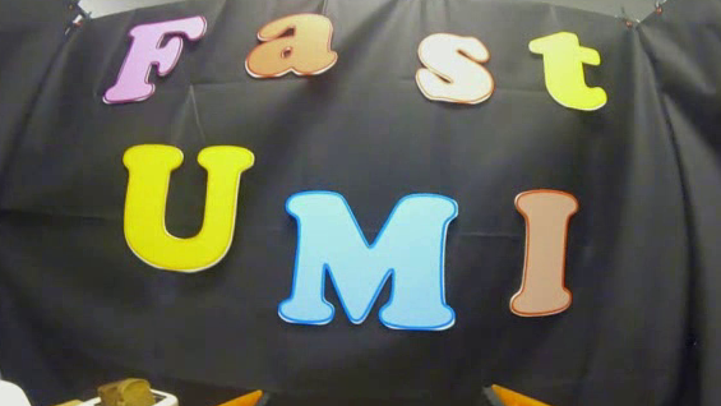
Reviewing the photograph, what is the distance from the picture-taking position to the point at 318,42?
3.267 feet

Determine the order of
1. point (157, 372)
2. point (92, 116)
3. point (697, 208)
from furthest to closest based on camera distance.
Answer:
1. point (92, 116)
2. point (157, 372)
3. point (697, 208)

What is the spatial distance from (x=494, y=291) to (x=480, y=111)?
1.536 feet

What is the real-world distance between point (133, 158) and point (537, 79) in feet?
3.406

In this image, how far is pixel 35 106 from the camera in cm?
94.0

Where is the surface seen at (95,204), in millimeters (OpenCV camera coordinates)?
(-661, -3, 869)

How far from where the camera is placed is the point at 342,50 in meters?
0.985

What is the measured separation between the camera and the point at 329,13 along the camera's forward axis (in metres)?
1.033

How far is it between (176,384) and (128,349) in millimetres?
153

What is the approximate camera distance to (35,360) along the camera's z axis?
747mm

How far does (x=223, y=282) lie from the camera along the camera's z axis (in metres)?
0.837

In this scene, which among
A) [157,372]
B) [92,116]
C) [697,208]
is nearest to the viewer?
[697,208]

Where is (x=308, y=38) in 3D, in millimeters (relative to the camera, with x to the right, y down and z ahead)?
(-139, -490, 999)

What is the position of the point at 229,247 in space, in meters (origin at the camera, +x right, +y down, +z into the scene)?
(-0.285, 0.106, 0.856)

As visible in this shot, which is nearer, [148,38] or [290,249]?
[290,249]

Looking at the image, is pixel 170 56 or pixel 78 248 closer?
pixel 78 248

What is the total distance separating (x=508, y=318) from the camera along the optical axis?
796 millimetres

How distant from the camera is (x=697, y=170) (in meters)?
0.698

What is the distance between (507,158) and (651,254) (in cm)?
42.1

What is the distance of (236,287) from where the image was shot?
0.834m

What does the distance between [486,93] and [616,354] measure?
29.65 inches

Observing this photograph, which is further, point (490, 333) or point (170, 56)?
point (170, 56)

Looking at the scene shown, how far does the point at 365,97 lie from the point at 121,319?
2.727 feet
